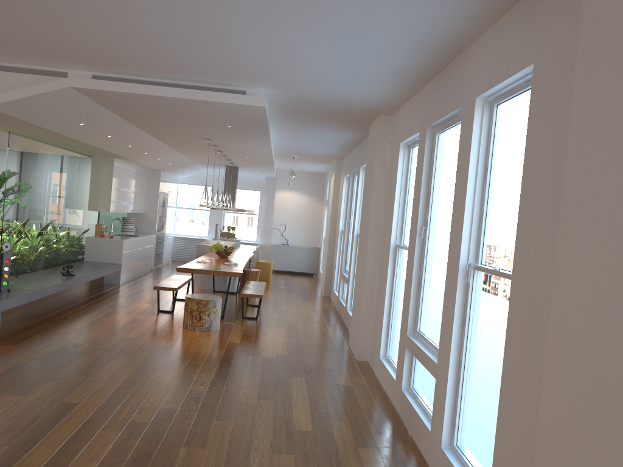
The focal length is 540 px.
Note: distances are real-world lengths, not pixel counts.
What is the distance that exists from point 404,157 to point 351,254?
9.69 ft

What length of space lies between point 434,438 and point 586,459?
75.7 inches

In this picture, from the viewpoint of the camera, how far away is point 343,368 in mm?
5603

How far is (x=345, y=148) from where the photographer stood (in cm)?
882

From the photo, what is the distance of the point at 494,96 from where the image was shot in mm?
3105

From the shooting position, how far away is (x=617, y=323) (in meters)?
1.52

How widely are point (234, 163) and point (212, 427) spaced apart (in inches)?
322

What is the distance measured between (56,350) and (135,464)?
262cm

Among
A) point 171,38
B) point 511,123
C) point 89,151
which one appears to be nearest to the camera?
point 511,123

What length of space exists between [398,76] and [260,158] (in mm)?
5889

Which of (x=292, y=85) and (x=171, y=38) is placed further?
(x=292, y=85)

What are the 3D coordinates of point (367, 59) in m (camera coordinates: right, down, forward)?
(0.41, -1.26, 3.91)

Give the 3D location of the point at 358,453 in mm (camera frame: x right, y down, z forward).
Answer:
(313, 1459, 3580)

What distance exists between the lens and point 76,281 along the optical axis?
302 inches

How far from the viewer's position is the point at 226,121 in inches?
240

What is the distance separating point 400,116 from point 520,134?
263 centimetres

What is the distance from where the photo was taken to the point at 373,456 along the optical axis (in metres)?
3.54

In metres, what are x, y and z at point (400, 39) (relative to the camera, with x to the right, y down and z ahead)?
(0.56, -1.23, 3.43)

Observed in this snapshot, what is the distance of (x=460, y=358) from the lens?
3.26 metres

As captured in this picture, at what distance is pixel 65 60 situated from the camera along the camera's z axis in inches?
186

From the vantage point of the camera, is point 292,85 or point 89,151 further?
point 89,151

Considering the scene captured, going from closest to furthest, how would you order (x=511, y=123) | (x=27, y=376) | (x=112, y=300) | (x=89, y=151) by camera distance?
(x=511, y=123) → (x=27, y=376) → (x=112, y=300) → (x=89, y=151)

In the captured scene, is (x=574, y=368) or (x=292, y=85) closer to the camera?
(x=574, y=368)
